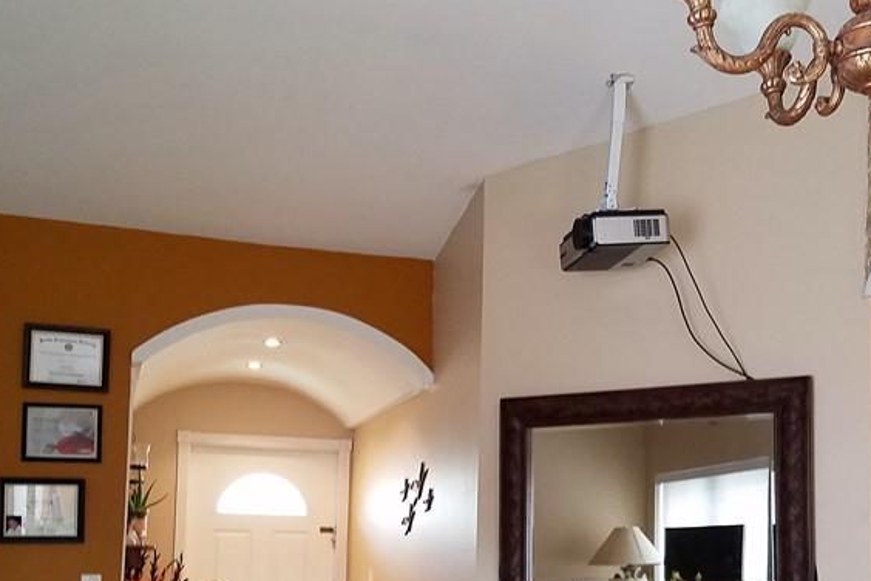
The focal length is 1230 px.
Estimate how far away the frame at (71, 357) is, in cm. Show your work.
Endpoints: (22, 359), (109, 359)
Physical span ≈ 38.8 cm
Span in pixels = 109 − 22 = 87 px
Distance = focal length × physical span / span in pixels = 1230 × 38.8 / 87 = 548.6 cm
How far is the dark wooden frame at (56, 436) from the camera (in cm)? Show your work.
Endpoints: (21, 432), (101, 432)
Physical span ≈ 35.7 cm
Span in pixels = 101 − 21 = 80 px
Distance = focal length × physical span / span in pixels = 1230 × 35.7 / 80 = 548.9 cm
